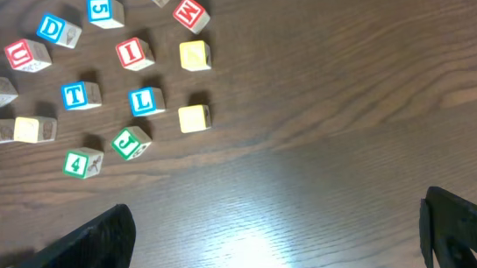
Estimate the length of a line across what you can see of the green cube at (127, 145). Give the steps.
True span ≈ 3.8 cm
Edge pixels: (119, 154), (142, 131)
Apparent span = √((142 - 119)² + (154 - 131)²) = 33 px
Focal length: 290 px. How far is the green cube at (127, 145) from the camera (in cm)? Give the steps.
Depth = focal length · true span / apparent span = 290 · 3.8 / 33 = 33.4 cm
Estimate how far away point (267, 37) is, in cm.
37.2
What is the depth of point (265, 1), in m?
0.372
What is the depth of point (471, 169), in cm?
36.5
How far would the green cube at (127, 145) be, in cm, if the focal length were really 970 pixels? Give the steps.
Depth = focal length · true span / apparent span = 970 · 3.8 / 33 = 111.7 cm
